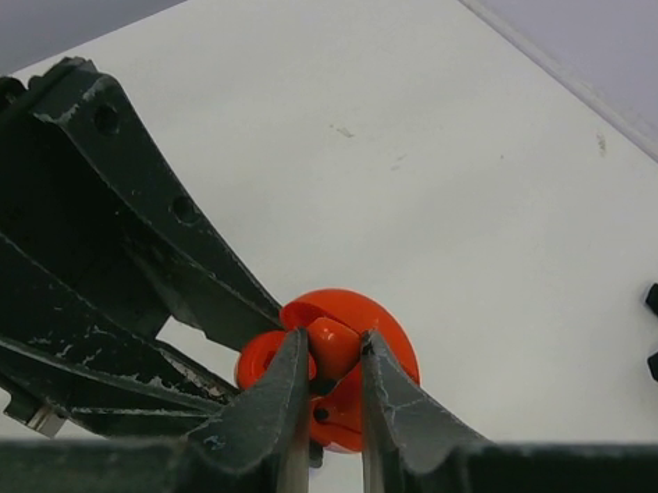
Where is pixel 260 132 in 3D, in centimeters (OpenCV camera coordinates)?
(-7.1, -11.8, 57.9)

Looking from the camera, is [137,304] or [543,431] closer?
[137,304]

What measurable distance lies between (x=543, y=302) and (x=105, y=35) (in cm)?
55.5

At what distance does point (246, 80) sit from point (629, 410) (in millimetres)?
507

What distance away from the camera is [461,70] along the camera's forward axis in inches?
25.76

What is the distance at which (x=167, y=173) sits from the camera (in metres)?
0.157

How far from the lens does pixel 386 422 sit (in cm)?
8.4

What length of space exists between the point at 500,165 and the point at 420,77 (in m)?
0.145

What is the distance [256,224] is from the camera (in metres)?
0.522

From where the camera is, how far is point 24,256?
12.6 cm

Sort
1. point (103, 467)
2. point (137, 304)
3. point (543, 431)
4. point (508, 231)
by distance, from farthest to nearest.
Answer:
point (508, 231), point (543, 431), point (137, 304), point (103, 467)

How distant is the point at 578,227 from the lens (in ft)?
1.817

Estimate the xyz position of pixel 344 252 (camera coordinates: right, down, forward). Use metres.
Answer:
(0.015, 0.006, 0.516)

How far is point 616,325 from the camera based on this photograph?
19.76 inches

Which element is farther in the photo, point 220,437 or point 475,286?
point 475,286

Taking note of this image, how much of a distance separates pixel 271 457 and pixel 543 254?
0.518 m

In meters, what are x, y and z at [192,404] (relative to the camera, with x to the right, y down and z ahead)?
(-0.038, 0.044, 0.150)

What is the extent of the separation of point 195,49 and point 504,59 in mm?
368

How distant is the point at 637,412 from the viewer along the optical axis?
46.0cm

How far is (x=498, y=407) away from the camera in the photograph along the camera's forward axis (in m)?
0.452

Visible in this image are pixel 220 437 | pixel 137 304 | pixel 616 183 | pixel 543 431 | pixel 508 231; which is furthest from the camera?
pixel 616 183

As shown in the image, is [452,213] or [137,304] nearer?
[137,304]

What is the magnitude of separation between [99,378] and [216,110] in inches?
19.20
